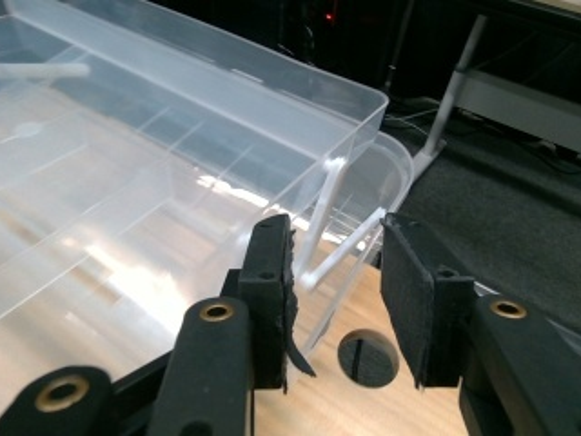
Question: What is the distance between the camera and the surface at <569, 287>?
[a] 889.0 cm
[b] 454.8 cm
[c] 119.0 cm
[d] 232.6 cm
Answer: c

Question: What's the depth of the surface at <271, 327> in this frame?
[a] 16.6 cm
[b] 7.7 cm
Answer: b

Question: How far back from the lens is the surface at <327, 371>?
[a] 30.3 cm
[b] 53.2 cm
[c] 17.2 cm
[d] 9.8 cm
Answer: a

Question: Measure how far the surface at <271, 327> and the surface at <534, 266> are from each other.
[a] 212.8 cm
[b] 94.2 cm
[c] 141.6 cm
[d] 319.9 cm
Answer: c

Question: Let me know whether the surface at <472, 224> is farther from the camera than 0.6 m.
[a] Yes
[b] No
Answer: a

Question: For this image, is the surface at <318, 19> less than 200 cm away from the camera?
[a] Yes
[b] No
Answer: a

